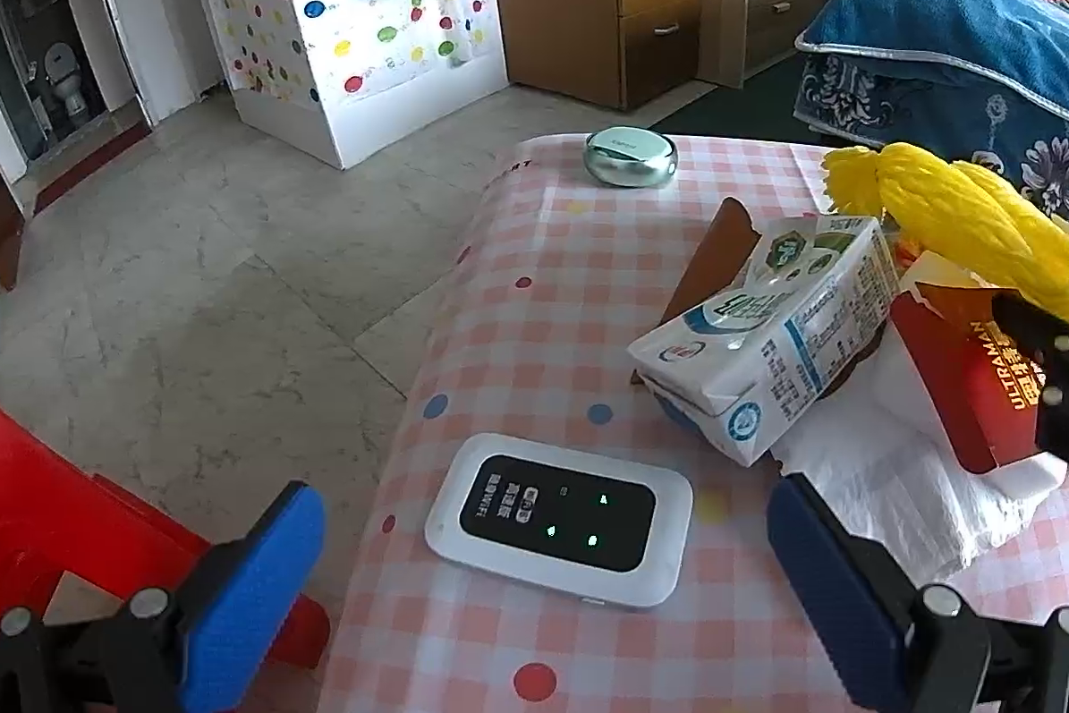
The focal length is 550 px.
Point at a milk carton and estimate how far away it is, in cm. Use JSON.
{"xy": [771, 333], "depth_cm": 17.6}
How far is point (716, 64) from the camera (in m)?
1.460
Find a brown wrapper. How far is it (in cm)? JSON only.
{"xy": [713, 252], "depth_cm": 29.2}
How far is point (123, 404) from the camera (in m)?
0.842
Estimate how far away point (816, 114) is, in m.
0.574
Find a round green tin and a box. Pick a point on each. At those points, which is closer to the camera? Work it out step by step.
Round green tin: at (630, 156), depth ≈ 36.2 cm
Box: at (968, 377), depth ≈ 14.9 cm
Comparison: 14.9 < 36.2
Closer: box
